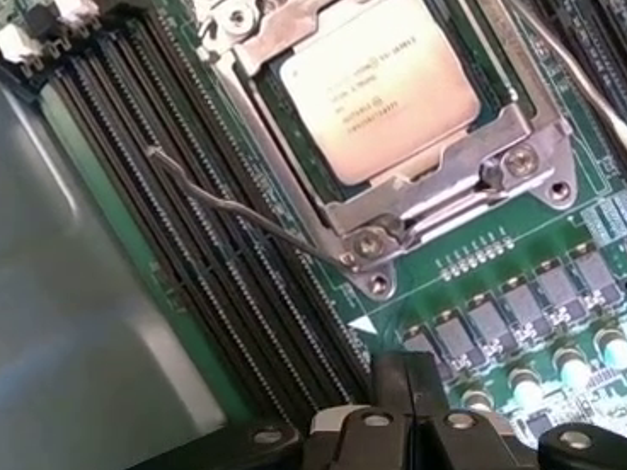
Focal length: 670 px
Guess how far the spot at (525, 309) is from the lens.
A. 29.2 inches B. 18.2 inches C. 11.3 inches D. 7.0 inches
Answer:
D.
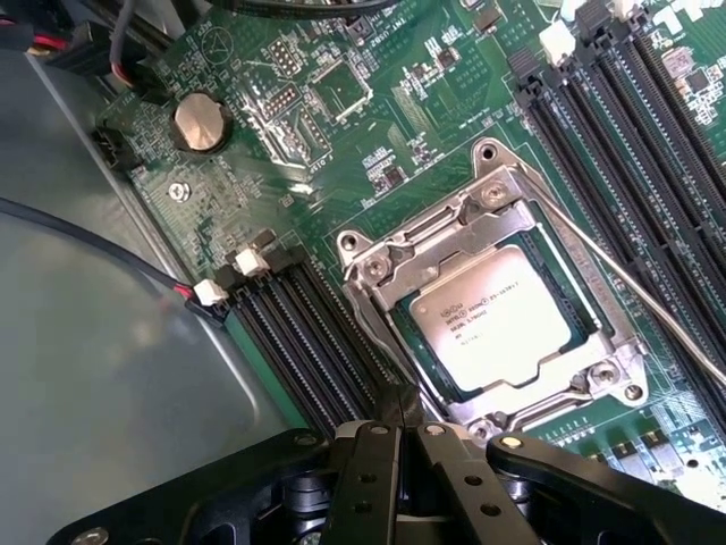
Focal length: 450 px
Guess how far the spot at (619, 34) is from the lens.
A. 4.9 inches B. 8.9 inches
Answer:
A.
